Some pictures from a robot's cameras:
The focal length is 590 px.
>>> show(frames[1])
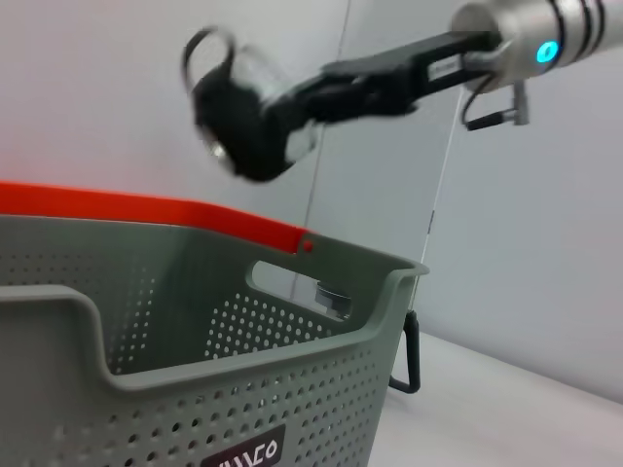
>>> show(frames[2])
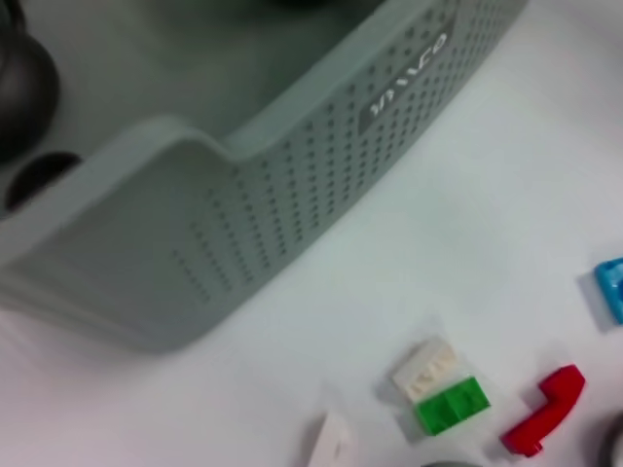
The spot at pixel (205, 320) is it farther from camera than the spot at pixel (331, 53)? yes
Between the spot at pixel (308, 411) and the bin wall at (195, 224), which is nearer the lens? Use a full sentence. The nearer to the camera, of the bin wall at (195, 224) and the spot at pixel (308, 411), is the bin wall at (195, 224).
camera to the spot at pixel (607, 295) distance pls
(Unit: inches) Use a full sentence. The spot at pixel (607, 295) lies at roughly 12.0in from the camera.
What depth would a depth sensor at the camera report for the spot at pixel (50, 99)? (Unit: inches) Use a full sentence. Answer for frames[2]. The z-distance from the camera to the spot at pixel (50, 99) is 13.4in.
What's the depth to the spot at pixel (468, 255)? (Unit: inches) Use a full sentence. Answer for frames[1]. The range from the camera to the spot at pixel (468, 255) is 39.6in.
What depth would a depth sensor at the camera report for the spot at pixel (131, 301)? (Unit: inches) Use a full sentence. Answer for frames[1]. The depth of the spot at pixel (131, 301) is 20.5in.
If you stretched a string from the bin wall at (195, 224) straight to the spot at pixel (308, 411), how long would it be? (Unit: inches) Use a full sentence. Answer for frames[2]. Measured point to point, the bin wall at (195, 224) and the spot at pixel (308, 411) are 5.7in apart.
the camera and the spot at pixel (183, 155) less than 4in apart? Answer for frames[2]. no
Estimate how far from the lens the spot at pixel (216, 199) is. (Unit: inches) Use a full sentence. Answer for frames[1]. The spot at pixel (216, 199) lies at roughly 23.9in from the camera.
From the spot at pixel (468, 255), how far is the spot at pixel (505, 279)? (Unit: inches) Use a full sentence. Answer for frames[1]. In the real scene, the spot at pixel (468, 255) and the spot at pixel (505, 279) are separated by 2.9in, point to point.
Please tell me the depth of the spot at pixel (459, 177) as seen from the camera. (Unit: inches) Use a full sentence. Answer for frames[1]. The spot at pixel (459, 177) appears at a camera distance of 39.8in.
